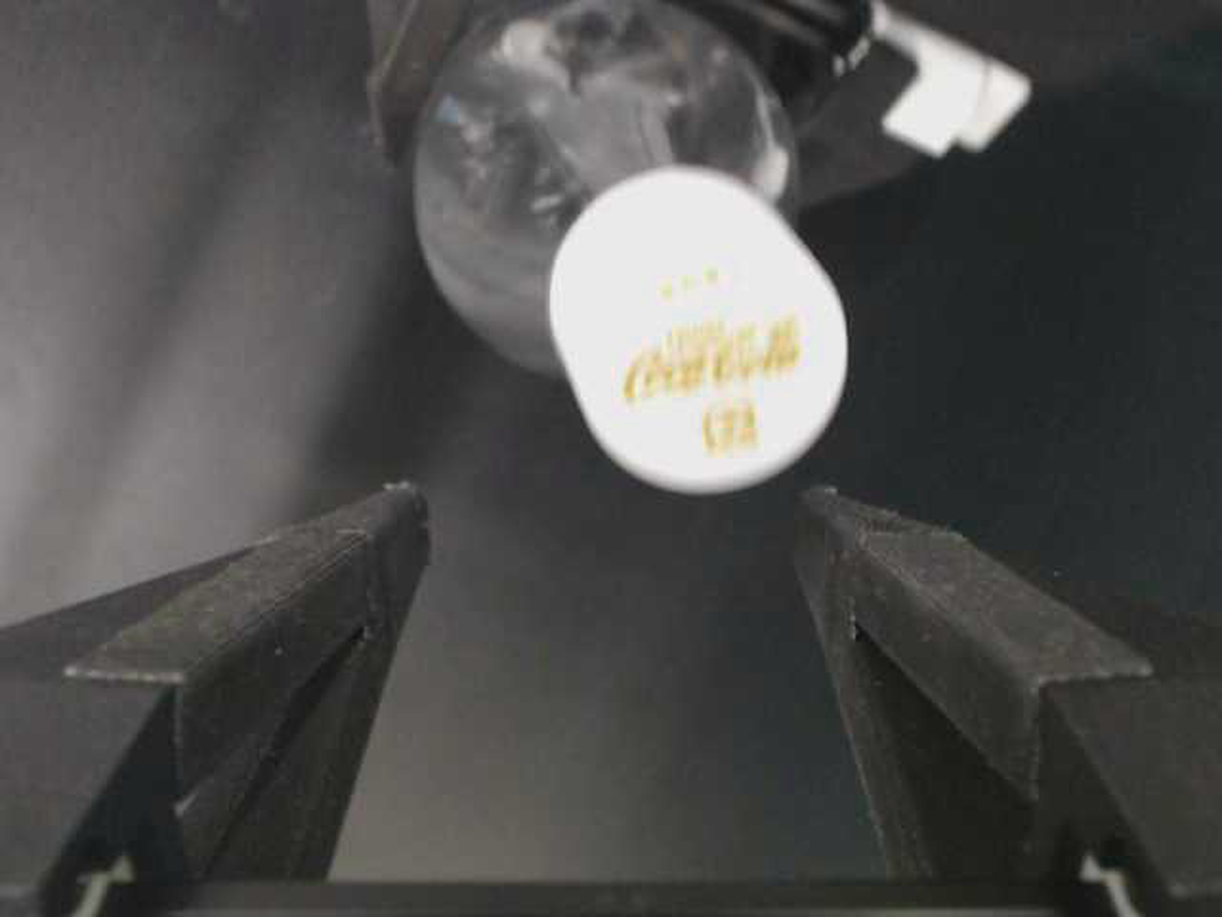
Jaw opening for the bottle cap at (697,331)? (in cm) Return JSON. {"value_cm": 3.3}
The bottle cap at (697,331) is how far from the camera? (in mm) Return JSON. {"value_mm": 144}
